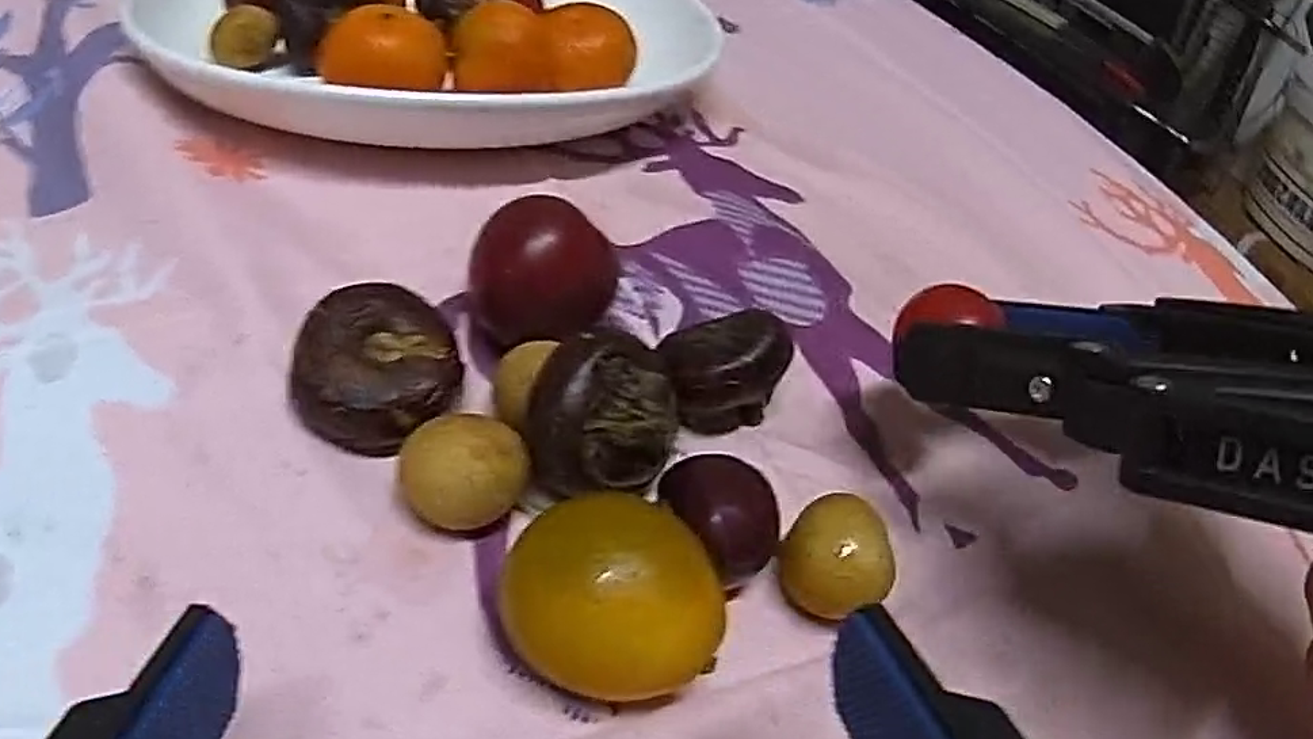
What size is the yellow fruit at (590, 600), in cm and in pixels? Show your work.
Real size: about 4.1 cm
Edges: (497, 600), (725, 600)
Apparent size = 725 - 497 = 228 px
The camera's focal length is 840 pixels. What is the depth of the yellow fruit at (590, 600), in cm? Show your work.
Distance = focal length * real size / apparent size = 840 * 4.1 / 228 = 15.1 cm
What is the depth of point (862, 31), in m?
0.447
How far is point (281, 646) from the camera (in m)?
0.151
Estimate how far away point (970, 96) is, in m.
0.408
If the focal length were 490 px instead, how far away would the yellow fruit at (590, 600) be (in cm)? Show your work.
Distance = focal length * real size / apparent size = 490 * 4.1 / 228 = 8.8 cm
